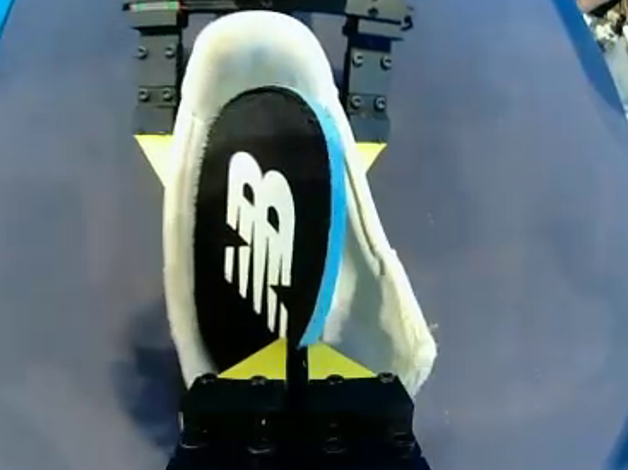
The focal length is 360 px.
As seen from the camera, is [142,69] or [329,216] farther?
[142,69]

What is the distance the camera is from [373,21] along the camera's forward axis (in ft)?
0.44

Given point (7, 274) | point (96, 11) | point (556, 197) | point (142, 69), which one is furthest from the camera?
point (556, 197)

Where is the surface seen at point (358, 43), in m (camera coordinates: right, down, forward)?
(0.021, -0.086, 0.147)

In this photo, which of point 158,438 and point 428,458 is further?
point 428,458

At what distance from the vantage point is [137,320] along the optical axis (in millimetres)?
186

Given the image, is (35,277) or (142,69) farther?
(35,277)

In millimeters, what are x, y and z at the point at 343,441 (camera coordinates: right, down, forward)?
(7, 47, 73)

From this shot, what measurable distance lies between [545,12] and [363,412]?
1.397 ft

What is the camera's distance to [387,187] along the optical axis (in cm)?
22.1

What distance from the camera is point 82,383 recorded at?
0.569ft

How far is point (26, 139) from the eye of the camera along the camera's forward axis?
0.602 feet

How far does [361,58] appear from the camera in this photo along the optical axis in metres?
0.15

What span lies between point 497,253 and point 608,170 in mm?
182

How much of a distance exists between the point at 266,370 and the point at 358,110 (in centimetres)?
11.9

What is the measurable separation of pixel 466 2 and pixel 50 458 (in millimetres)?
493

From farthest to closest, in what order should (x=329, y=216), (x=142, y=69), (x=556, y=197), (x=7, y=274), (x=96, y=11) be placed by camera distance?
1. (x=556, y=197)
2. (x=96, y=11)
3. (x=7, y=274)
4. (x=142, y=69)
5. (x=329, y=216)

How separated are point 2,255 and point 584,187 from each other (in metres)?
0.45

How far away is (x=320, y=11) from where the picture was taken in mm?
130

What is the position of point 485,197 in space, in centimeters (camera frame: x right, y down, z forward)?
(12.0, -2.4, 23.3)

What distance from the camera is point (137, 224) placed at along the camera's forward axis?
19.3cm

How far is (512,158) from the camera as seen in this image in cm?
24.2

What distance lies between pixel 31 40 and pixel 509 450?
49.2cm
